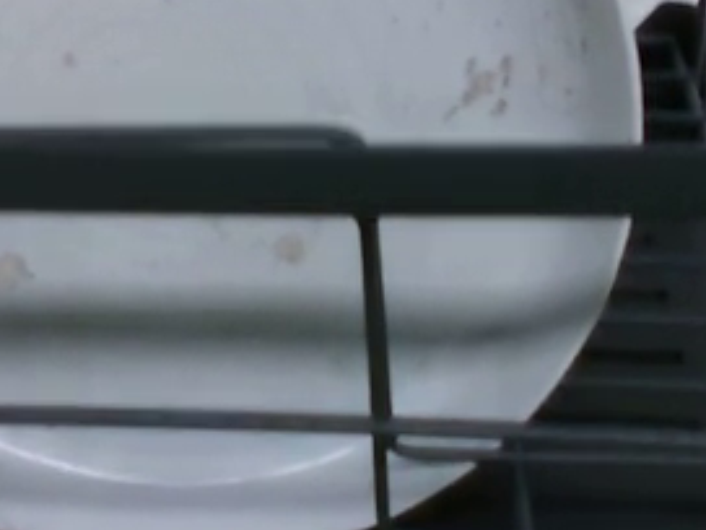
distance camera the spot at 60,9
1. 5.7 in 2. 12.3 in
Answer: 2.
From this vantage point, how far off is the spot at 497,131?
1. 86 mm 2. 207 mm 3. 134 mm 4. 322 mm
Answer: 4.
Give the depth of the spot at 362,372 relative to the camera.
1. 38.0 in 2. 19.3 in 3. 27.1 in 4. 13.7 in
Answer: 4.
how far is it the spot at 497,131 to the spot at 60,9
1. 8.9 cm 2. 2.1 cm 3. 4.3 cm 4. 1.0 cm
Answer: 1.
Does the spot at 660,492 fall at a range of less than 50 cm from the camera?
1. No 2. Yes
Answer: 2.
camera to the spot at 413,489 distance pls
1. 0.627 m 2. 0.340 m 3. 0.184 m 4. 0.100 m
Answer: 2.
